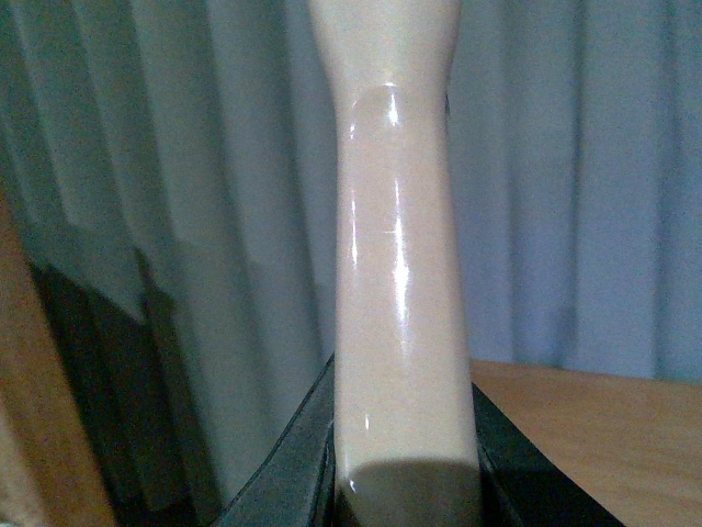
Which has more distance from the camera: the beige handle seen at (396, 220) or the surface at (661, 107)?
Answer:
The surface at (661, 107) sits farther back.
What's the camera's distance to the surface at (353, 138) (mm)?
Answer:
About 91 millimetres from the camera.
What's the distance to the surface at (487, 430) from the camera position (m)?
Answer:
Depth: 0.074 metres.
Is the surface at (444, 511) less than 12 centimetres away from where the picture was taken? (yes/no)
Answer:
Yes.
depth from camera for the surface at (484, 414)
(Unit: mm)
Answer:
Close to 78 millimetres.
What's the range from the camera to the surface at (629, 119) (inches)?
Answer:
Around 20.9 inches.
